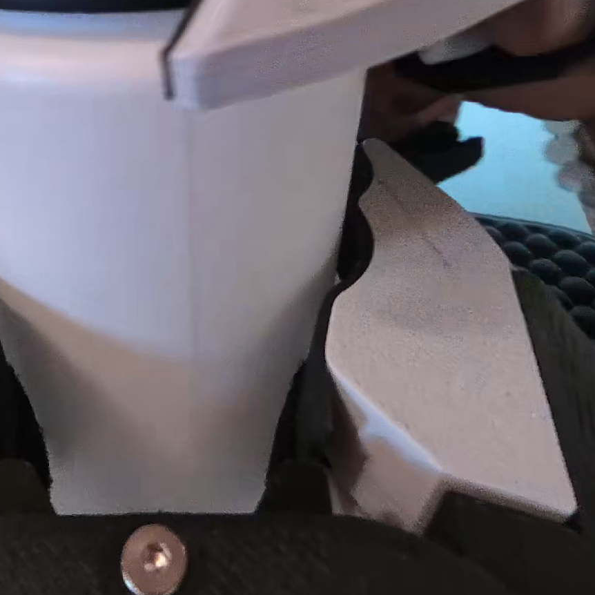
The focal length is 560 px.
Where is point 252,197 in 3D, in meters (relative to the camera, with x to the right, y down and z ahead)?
(-0.006, -0.013, 0.070)

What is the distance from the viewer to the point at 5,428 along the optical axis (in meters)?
0.075

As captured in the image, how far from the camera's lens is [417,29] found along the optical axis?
0.176 ft

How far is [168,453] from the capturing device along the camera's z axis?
0.313ft

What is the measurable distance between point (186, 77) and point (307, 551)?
4.4 cm

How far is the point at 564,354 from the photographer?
0.284 feet

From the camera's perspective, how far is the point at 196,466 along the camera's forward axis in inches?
3.91

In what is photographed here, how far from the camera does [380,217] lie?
0.336ft

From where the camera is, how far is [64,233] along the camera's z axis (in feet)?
0.220

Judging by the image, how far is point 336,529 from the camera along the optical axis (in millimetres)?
60

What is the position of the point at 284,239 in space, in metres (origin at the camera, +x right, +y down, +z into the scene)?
(-0.003, -0.009, 0.079)

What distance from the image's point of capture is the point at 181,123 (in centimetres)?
5.9

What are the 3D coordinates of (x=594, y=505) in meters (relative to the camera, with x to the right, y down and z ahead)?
(0.028, 0.019, 0.072)
